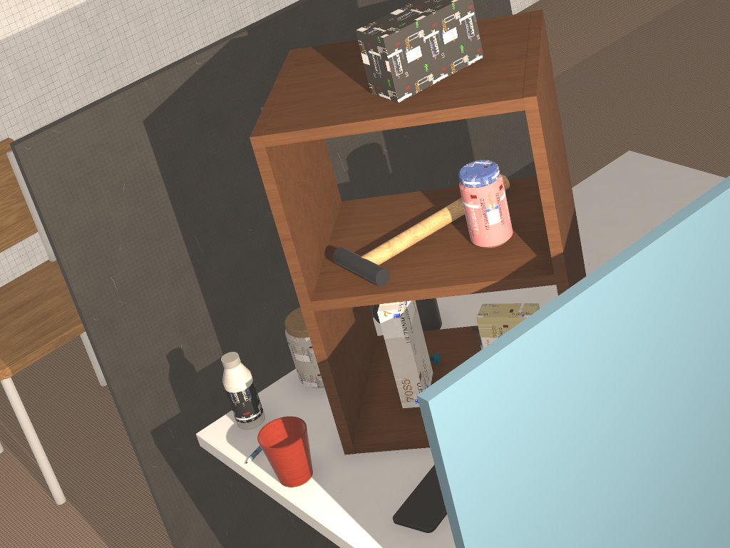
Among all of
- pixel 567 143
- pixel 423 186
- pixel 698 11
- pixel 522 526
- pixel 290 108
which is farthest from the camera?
pixel 698 11

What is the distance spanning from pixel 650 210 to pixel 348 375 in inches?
29.78

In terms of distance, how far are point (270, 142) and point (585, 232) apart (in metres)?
0.89

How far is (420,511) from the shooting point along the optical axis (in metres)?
1.94

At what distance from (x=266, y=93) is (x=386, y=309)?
63.9 centimetres

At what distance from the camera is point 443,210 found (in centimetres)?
204.1

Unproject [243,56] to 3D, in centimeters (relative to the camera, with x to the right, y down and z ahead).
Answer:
(-22.5, -40.3, 244.3)

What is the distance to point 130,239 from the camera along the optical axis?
2.41 m

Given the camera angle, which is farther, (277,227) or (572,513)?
(277,227)

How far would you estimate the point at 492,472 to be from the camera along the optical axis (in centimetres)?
159.3

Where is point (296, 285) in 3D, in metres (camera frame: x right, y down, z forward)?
(-0.100, 0.016, 1.939)

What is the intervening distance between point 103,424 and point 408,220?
2.07 m

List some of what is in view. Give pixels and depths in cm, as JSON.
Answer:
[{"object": "jar", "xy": [485, 204], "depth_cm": 192.1}, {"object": "hammer", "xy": [398, 244], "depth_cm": 199.7}]

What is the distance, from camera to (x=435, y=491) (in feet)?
6.46

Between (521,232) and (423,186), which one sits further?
(423,186)

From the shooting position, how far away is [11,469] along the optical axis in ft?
12.52

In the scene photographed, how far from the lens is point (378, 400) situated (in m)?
2.18

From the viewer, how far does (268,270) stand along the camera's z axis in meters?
2.62
